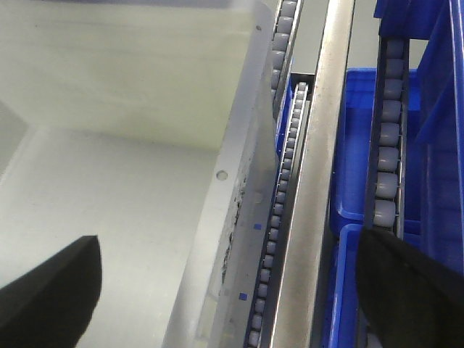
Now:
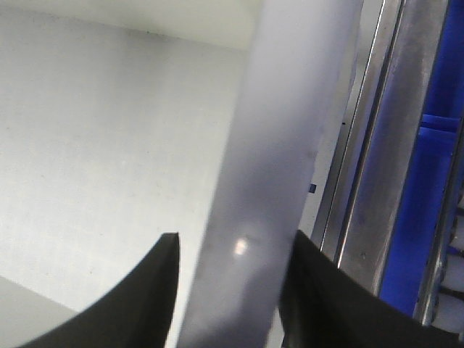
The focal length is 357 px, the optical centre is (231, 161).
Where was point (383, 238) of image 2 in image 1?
[311, 269]
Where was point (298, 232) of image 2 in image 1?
on the gripper
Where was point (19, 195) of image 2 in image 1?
out of view
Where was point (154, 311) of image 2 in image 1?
on the gripper
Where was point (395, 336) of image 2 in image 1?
on the gripper
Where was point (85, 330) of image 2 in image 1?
on the gripper
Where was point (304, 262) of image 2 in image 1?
on the gripper
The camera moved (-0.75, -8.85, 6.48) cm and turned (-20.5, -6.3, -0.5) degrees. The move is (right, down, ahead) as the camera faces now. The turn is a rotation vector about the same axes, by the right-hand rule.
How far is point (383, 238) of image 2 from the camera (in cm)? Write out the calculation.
Same point in image 1: (311, 269)
Lens distortion: small
With the camera's turn undone = (311, 269) rotated by (20.5, 6.3, 0.5) degrees = (349, 140)
Disparity in y = 140 - 238 = -98 px
Pixels from centre = 140 - 161 = -21 px
Depth = (focal length * move down - pixels from centre * move ahead) / disparity = (357 * (-8.85) - (-21) * 6.48) / (-98) = (-3159.45 - (-136.08)) / (-98) = -3023.37 / (-98) = 30.9 cm
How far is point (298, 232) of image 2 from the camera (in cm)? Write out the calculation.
Same point in image 1: it moves with the camera, so can't triangulate
Depth: about 10.8 cm
